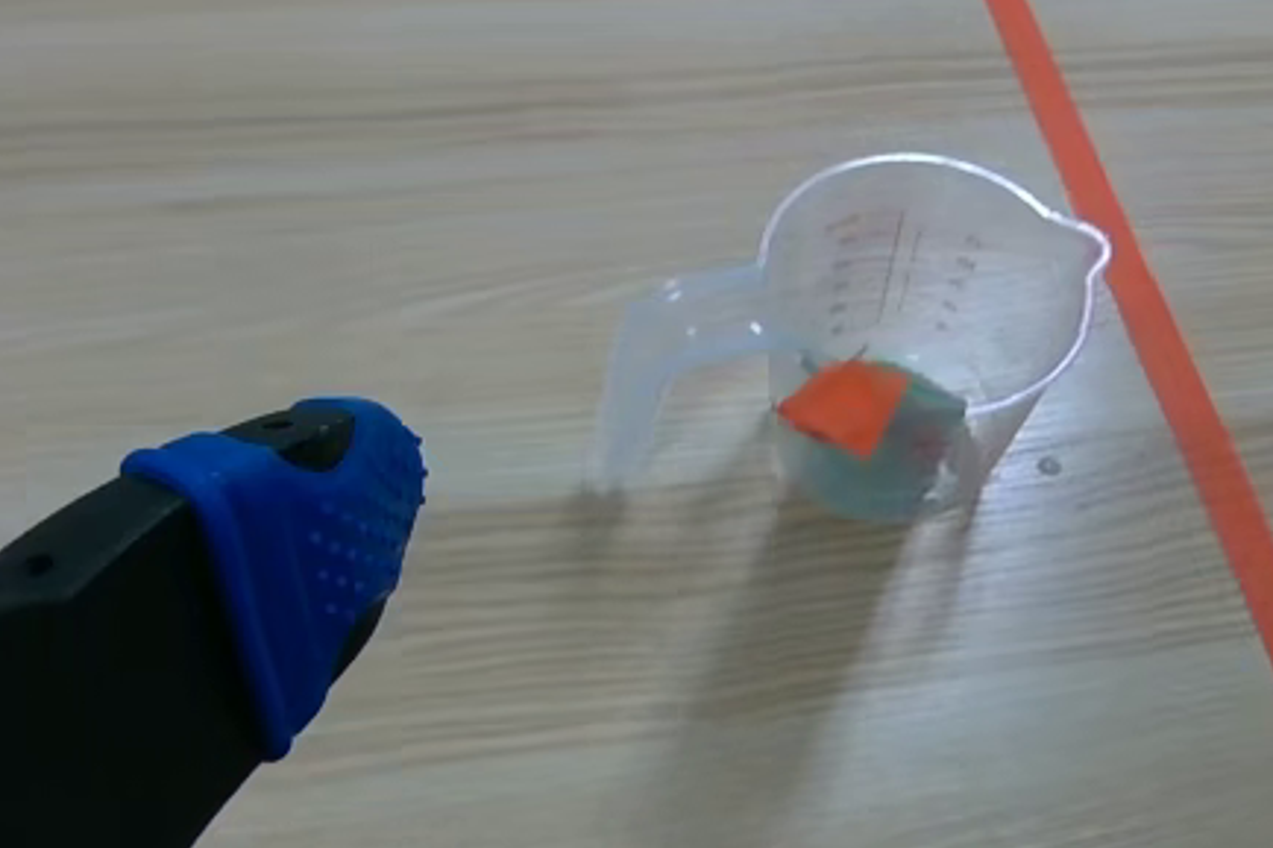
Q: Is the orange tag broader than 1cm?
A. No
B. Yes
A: B.
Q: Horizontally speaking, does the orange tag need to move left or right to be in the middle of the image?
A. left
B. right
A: A.
